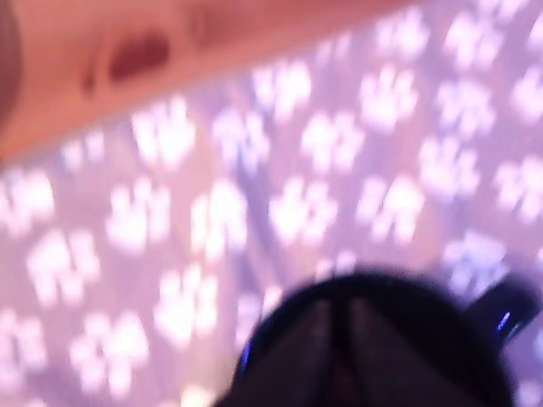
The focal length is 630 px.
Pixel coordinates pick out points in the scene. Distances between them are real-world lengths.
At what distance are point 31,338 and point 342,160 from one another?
162 millimetres

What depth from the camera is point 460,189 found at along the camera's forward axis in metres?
0.304

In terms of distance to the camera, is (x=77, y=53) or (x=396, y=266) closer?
(x=396, y=266)

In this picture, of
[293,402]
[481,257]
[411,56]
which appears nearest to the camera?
[293,402]

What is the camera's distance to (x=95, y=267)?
0.965ft

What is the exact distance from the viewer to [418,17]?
0.349 meters

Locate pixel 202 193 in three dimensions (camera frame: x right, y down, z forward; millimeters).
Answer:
(-33, -5, 306)

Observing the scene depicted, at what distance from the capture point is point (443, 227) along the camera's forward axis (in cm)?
29.6

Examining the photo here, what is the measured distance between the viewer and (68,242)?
299 millimetres

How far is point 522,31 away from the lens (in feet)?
1.125

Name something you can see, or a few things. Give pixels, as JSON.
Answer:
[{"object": "mug", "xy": [438, 329]}]

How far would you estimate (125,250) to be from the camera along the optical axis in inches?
11.69

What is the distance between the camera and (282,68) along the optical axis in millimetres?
338

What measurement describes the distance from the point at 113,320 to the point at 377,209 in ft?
0.427

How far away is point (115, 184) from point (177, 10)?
0.115 meters

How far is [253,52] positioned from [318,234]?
114 mm

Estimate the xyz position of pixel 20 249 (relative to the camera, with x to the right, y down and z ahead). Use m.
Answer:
(-0.115, 0.021, 0.299)

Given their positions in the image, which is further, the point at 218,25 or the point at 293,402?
the point at 218,25
